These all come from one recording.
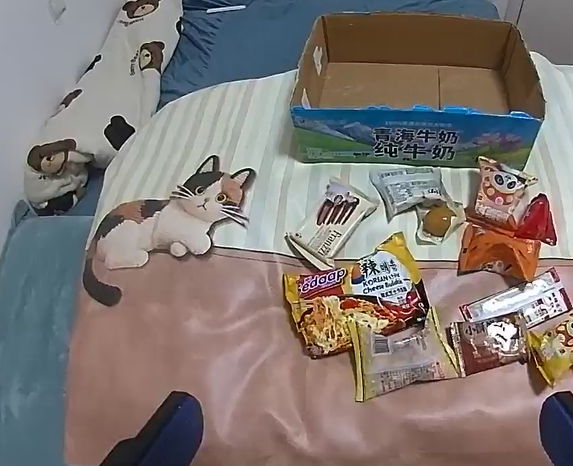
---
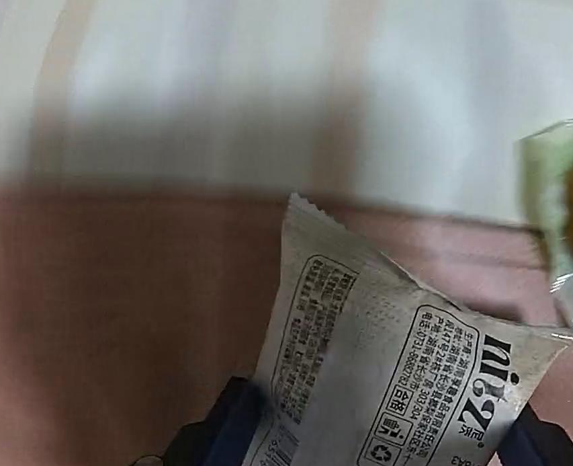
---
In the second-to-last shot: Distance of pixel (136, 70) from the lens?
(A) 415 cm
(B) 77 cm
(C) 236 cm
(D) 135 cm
(D)
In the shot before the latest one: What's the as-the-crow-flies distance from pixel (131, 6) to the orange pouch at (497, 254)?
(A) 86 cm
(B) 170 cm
(B)
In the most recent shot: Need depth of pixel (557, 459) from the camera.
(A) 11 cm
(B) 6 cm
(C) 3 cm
(B)
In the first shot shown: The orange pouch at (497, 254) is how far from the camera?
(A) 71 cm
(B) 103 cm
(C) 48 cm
(C)
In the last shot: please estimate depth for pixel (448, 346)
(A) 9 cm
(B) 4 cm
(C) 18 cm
(A)
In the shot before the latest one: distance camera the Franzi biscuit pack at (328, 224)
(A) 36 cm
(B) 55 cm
(B)
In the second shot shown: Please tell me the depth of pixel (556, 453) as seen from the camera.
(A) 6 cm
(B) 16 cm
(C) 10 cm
(A)
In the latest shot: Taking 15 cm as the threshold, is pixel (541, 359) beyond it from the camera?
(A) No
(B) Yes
(A)
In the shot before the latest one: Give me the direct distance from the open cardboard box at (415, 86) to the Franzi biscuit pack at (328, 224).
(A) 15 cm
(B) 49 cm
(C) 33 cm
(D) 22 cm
(C)
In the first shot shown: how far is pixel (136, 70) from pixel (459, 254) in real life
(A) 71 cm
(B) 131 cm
(B)
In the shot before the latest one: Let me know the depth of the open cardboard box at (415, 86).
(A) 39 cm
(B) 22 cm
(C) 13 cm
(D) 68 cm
(D)
